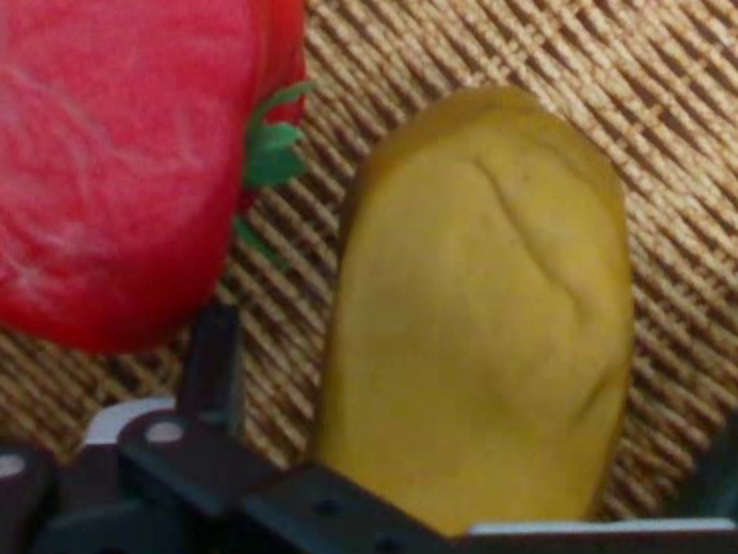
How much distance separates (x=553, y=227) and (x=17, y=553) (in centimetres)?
10.6

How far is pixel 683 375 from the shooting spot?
245 millimetres

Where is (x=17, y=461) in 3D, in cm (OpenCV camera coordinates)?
(-3.9, 2.0, 13.3)

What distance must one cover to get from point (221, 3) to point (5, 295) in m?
0.055

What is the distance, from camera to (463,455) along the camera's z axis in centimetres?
18.8

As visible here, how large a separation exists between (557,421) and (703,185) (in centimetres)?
8.6

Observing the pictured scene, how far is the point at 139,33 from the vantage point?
18.1 cm

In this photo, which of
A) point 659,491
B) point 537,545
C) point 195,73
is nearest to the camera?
point 537,545

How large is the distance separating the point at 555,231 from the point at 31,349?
106 mm

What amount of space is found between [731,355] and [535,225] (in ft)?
0.240

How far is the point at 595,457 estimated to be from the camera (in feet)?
0.626

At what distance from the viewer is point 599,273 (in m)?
0.193

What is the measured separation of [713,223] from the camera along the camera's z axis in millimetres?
252

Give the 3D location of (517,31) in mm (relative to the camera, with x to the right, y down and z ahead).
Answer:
(32, -52, 257)

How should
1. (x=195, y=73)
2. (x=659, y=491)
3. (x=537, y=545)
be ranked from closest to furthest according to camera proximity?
(x=537, y=545) → (x=195, y=73) → (x=659, y=491)

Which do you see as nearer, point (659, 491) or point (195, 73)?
point (195, 73)

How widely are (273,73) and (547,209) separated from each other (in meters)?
0.050

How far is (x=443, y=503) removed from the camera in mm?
187

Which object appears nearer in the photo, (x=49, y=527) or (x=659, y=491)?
(x=49, y=527)

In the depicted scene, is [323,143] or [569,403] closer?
[569,403]

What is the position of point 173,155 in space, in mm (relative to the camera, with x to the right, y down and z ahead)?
(-29, -18, 179)

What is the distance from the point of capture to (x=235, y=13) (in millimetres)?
184

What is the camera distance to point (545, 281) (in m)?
0.192
